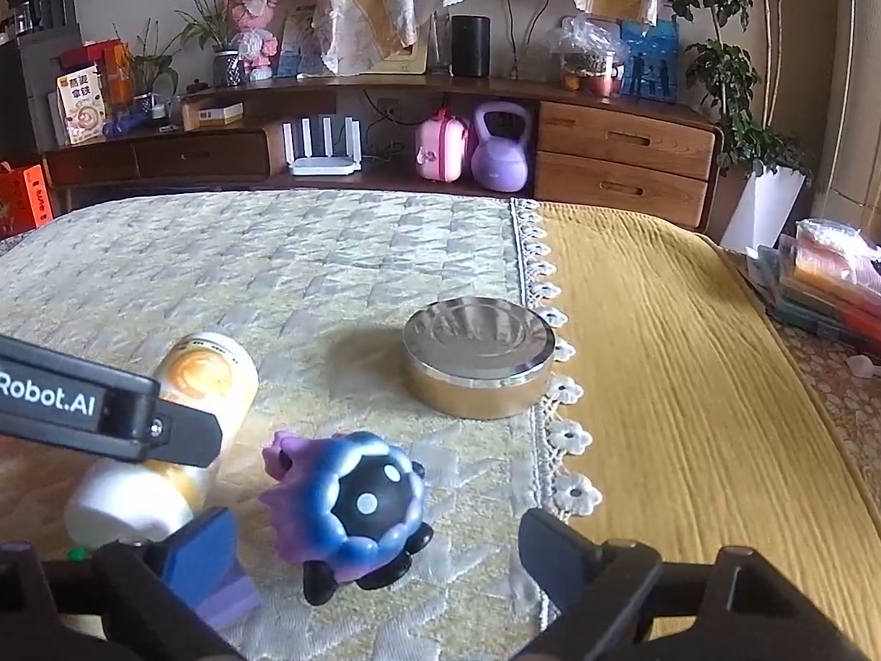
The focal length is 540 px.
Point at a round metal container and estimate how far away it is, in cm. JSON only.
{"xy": [477, 355], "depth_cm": 24.8}
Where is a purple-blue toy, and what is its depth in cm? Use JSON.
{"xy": [345, 504], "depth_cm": 15.7}
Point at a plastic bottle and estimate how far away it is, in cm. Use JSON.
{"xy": [148, 501], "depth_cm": 16.0}
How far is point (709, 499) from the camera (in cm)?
19.9
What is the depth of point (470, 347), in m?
0.253
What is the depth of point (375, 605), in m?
0.173
